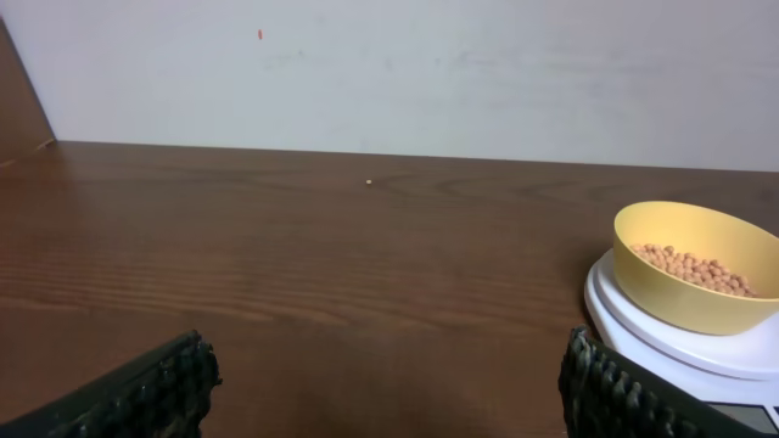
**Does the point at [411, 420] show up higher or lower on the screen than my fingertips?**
In the photo, the point at [411, 420] appears lower than the fingertips.

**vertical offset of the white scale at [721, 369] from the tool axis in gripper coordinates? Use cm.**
In the gripper's frame, the vertical correction needed to align with the white scale at [721, 369] is 12.7 cm down.

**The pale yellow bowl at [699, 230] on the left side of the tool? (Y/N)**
N

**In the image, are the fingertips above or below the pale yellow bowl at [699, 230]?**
The fingertips appear below the pale yellow bowl at [699, 230] in the image.

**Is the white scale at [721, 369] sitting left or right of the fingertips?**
Easy: right.

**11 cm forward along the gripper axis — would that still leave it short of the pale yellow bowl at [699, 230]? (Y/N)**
Y

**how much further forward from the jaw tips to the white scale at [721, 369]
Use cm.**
Roughly 11.6 cm ahead of the tips.

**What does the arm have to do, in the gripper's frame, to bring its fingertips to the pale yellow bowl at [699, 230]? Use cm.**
You'd move 25.3 cm to the right, 7.8 cm down and 21.7 cm forward.

